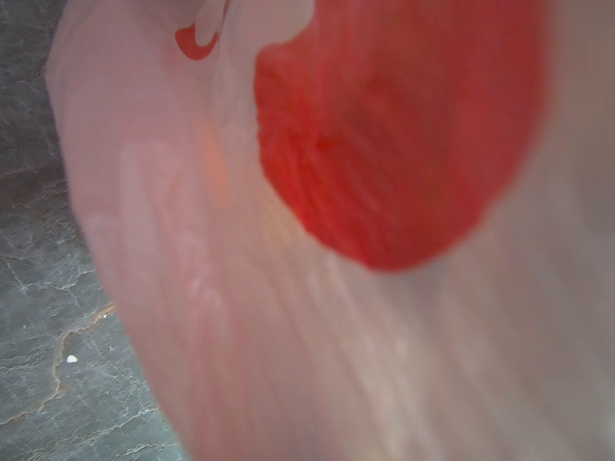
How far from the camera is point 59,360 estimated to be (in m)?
0.20

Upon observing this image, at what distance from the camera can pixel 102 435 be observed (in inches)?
8.11

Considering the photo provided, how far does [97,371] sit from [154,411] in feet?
0.18

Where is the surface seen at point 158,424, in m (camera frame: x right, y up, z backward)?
(-0.123, -0.150, -0.215)

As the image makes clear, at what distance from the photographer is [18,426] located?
0.19m

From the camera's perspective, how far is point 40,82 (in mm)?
179

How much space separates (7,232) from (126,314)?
10.5cm

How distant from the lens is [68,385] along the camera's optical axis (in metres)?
0.20

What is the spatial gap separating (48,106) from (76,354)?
0.563ft

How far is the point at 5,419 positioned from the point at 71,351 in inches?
2.46

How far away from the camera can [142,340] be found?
0.566 ft

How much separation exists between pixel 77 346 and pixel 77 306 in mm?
29

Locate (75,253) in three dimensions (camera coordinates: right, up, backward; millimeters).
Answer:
(-173, -16, -192)

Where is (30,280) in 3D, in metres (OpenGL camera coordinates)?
(-0.202, -0.034, -0.187)

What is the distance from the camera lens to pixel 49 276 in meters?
0.19

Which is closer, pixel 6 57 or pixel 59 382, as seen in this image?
pixel 6 57

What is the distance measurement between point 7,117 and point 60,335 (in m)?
0.15

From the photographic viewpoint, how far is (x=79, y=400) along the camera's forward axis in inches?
7.90

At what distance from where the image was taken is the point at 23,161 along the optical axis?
0.593 feet
